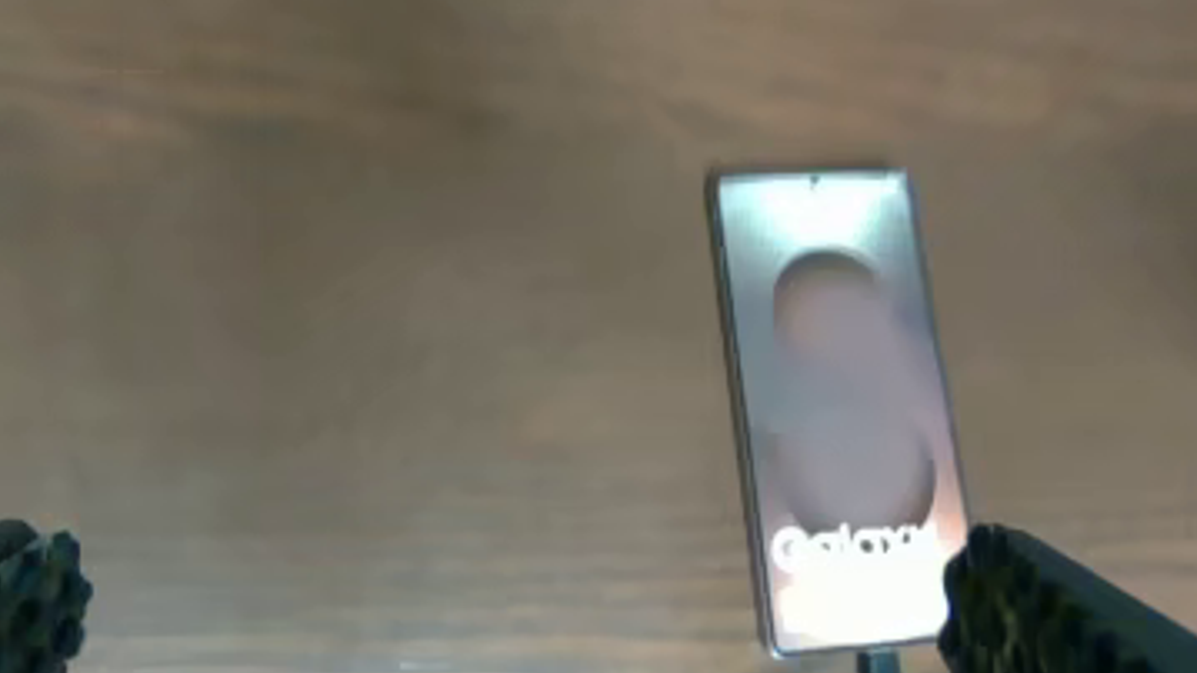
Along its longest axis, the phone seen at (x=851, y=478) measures 16.3 cm.
